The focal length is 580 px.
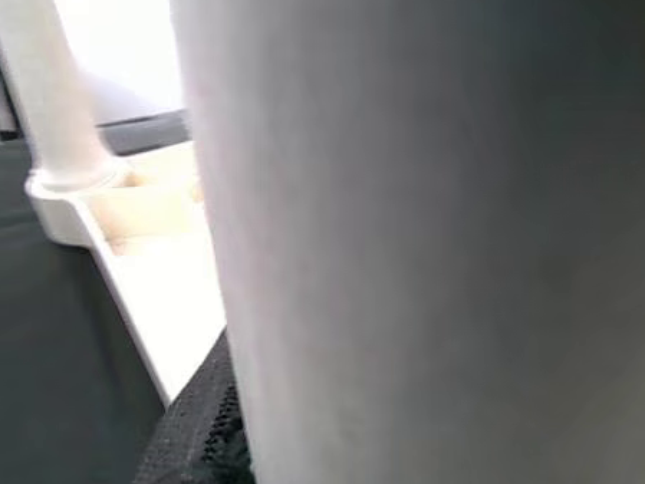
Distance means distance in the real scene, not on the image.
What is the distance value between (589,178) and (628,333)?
0.015 m

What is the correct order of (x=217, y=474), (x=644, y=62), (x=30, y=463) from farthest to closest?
(x=30, y=463)
(x=217, y=474)
(x=644, y=62)

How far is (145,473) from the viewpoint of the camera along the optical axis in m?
0.065

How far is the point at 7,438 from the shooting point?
26.2 centimetres

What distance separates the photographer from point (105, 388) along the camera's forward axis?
28.2 cm

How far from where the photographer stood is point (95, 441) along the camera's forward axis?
10.09 inches

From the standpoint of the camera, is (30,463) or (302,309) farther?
(30,463)

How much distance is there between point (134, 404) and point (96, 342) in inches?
2.07

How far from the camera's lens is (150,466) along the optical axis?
66 mm

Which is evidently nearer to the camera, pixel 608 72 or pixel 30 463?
pixel 608 72

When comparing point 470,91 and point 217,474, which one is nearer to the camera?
point 470,91

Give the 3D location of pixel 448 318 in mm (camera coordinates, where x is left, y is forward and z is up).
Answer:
(-11, 50, -6)

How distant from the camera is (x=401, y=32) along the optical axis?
1.64 inches

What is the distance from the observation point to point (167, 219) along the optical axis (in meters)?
0.395

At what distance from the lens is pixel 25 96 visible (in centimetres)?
37.8

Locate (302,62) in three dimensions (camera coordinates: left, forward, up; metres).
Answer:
(0.002, 0.045, 0.014)

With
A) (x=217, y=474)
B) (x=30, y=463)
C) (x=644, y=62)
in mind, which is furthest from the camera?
(x=30, y=463)

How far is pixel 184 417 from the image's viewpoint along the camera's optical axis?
0.229ft

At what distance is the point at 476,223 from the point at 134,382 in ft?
0.871

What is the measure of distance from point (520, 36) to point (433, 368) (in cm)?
2.9

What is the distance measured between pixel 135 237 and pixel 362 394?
0.360 meters

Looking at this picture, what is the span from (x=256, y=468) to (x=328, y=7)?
0.048m

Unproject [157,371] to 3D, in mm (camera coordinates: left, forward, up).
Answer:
(77, 283, -60)
